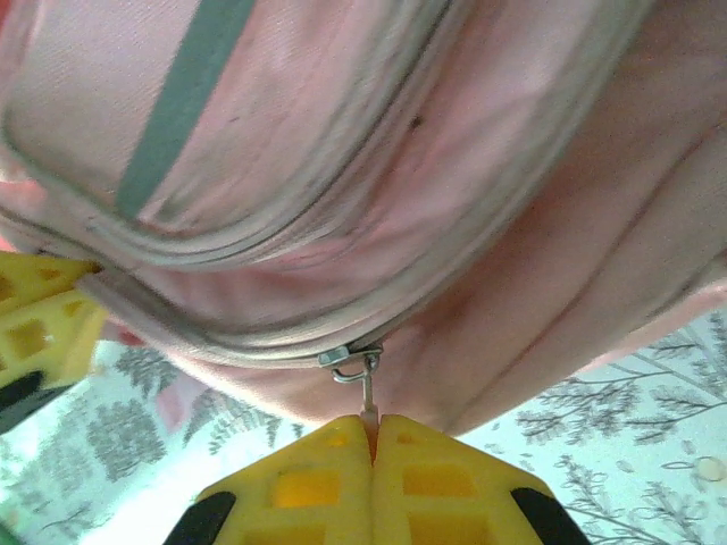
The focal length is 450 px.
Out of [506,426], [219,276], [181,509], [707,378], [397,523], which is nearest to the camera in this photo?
[397,523]

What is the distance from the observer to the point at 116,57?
11.9cm

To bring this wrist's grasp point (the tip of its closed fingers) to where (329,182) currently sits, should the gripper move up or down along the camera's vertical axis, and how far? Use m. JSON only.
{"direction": "up", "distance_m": 0.055}

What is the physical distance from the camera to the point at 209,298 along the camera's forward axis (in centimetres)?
11.5

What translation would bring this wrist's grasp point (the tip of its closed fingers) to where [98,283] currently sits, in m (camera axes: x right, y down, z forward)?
(-0.086, -0.032, 0.046)

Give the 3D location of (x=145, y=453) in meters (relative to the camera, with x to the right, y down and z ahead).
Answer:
(-0.144, 0.119, 0.287)

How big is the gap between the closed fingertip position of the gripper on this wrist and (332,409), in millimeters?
25

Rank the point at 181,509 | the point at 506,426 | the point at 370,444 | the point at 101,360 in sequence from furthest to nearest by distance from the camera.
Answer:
the point at 101,360 > the point at 181,509 > the point at 506,426 > the point at 370,444

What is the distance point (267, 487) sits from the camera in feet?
0.217

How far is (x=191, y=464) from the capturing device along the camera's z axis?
0.270 m

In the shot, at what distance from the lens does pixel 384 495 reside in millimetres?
62

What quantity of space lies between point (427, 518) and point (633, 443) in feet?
0.514

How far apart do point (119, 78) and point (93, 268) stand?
0.204ft

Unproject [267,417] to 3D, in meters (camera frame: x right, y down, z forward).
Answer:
(-0.056, 0.082, 0.250)

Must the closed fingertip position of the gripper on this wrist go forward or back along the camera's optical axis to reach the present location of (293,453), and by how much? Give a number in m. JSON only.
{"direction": "back", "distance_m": 0.018}

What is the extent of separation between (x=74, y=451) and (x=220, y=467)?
0.448ft

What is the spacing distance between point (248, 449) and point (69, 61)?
0.678 feet

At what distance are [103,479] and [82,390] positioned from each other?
0.065 metres

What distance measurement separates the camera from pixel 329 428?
0.084 meters

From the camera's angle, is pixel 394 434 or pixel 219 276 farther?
pixel 219 276

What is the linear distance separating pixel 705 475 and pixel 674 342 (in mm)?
50

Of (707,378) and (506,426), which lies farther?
(506,426)

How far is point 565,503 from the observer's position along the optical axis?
0.184 meters

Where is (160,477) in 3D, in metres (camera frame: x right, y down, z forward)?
(-0.131, 0.131, 0.280)

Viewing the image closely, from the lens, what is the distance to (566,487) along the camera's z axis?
0.604 feet

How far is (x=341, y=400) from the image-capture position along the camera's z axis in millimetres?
115
